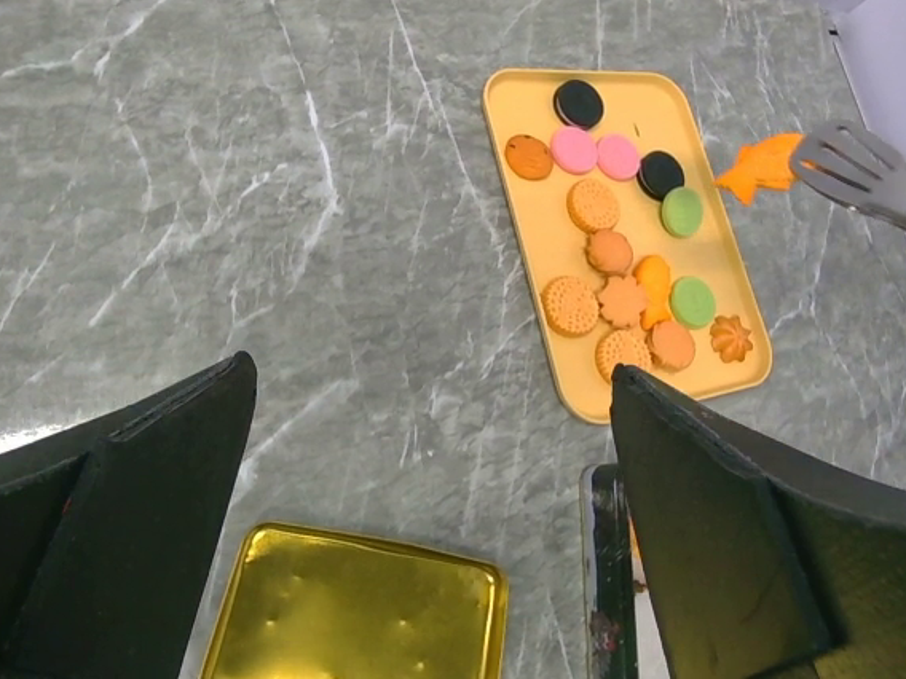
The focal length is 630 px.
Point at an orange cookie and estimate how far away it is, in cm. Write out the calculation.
Pixel: (594, 209)
Opposite edges: (586, 178), (598, 230)
Apparent size = √((598 − 586)² + (230 − 178)²) = 53 px
Actual size ≈ 4.7 cm
Distance = focal length × actual size ÷ apparent size = 630 × 4.7 ÷ 53 = 55.9 cm
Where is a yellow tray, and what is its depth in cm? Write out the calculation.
Pixel: (321, 603)
Opposite edges: (224, 601), (506, 601)
Apparent size = 506 − 224 = 282 px
Actual size ≈ 17.7 cm
Distance = focal length × actual size ÷ apparent size = 630 × 17.7 ÷ 282 = 39.5 cm
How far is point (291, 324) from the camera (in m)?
0.422
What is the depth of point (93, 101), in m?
0.417
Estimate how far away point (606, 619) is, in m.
0.413
